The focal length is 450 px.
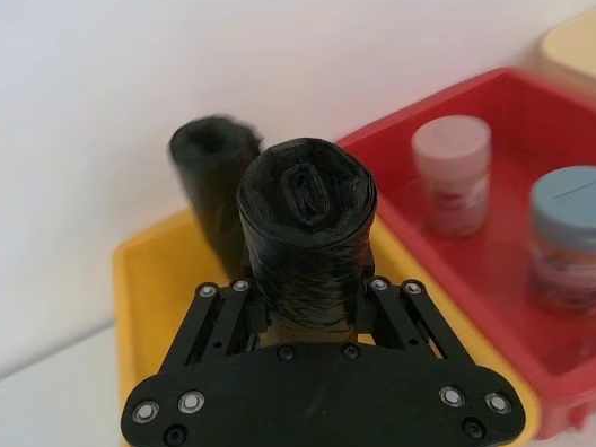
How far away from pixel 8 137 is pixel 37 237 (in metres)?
0.068

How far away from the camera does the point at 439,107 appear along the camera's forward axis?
36.6 cm

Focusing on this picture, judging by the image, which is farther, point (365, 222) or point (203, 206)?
point (203, 206)

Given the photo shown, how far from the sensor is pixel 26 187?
0.269 m

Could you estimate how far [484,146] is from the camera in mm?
295

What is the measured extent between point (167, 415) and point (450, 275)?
178mm

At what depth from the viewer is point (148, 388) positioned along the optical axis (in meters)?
0.111

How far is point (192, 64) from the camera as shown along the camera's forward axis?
0.915 ft

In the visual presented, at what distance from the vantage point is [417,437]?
0.098 metres

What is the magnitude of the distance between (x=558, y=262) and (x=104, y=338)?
33.9cm

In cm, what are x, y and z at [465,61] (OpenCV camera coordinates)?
(14.3, -13.9, 37.6)

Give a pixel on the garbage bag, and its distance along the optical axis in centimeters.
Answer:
(307,221), 13.7 centimeters

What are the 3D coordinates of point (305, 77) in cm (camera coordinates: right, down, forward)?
(0.5, -10.5, 31.7)

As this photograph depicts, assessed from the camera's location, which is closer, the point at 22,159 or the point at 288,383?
the point at 288,383

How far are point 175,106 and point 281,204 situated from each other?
179mm

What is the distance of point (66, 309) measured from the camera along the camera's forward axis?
32.8 centimetres

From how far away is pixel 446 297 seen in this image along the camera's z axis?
0.762ft

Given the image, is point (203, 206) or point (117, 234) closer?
point (203, 206)
